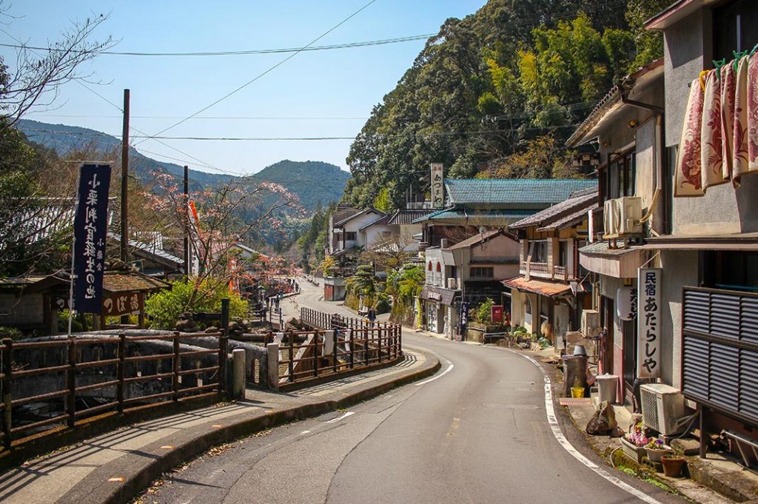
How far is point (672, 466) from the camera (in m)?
8.312
